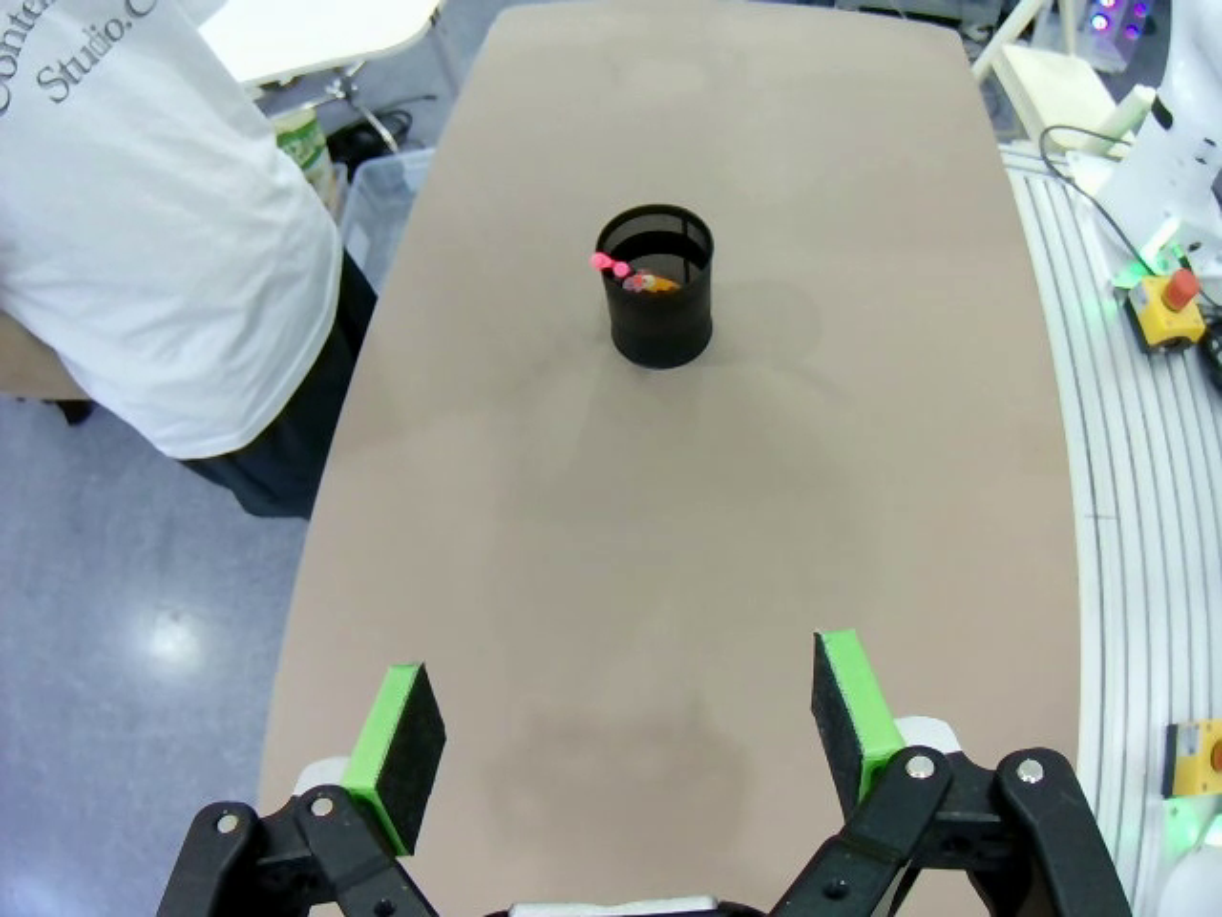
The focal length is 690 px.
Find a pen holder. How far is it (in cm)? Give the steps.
Pixel: (659, 329)
Endpoints: (654, 205), (654, 367)
Apparent span = 367 - 205 = 162 px
Physical span ≈ 12.4 cm
Depth = focal length × physical span / apparent span = 690 × 12.4 / 162 = 52.8 cm
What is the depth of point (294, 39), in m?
0.830
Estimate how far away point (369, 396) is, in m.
0.559
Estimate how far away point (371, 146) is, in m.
1.946
